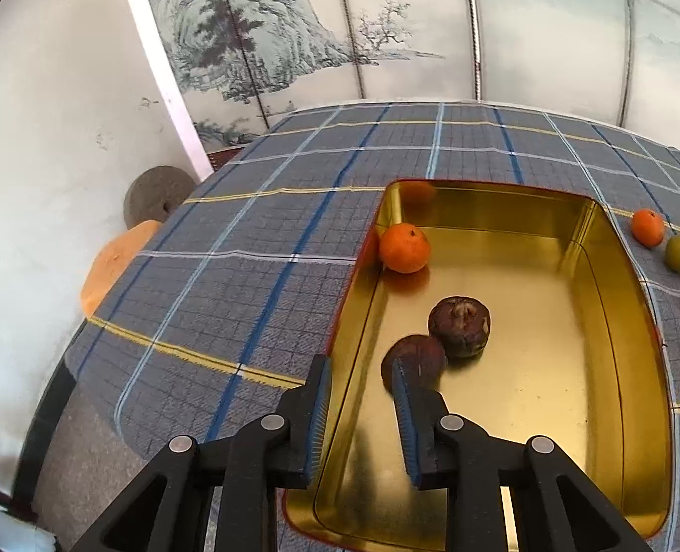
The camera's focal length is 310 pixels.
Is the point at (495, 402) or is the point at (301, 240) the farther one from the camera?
The point at (301, 240)

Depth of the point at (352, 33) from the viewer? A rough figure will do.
34 inches

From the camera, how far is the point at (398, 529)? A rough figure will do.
4 inches

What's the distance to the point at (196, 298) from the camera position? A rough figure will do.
10 inches

